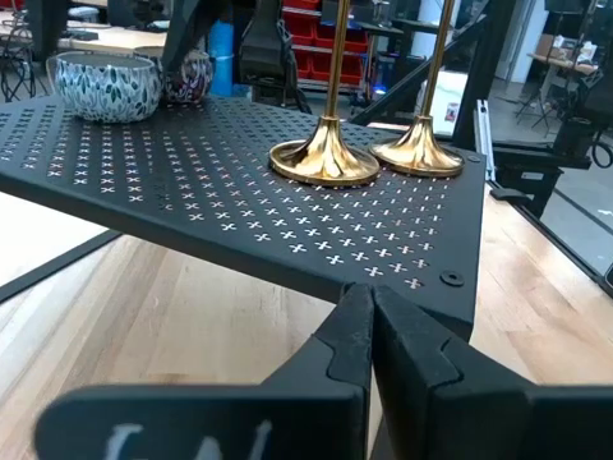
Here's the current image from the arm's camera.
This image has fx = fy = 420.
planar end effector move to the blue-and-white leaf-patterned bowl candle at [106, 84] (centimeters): 15 left; 6 up
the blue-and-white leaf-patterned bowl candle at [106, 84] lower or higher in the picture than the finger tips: higher
